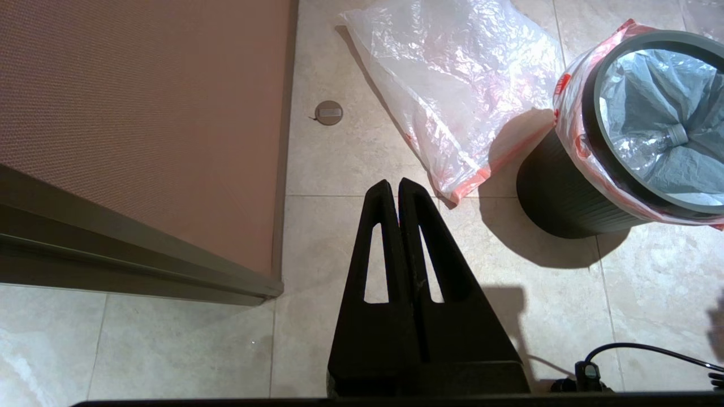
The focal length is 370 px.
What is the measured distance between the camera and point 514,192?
29.55 inches

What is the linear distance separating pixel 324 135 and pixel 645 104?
0.56 m

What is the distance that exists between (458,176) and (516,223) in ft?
0.48

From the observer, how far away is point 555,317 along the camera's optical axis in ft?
2.22

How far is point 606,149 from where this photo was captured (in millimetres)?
448

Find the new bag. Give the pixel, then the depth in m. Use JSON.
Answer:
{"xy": [453, 85], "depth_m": 0.777}

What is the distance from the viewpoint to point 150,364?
647 mm

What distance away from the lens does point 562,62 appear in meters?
0.81

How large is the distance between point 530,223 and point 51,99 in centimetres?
74.2

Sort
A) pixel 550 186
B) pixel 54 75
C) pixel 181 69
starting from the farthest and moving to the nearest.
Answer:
1. pixel 550 186
2. pixel 181 69
3. pixel 54 75

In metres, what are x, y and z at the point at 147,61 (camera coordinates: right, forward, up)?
(-0.138, 0.236, 0.094)

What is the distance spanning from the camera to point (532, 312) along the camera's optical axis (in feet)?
2.23

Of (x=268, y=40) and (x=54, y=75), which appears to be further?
(x=268, y=40)

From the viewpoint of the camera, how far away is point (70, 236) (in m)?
0.18

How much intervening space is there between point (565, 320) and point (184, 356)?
27.42 inches

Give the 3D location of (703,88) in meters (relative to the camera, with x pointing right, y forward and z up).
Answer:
(0.494, 0.524, 0.172)

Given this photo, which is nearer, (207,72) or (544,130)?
(207,72)

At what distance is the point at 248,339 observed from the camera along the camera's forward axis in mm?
661
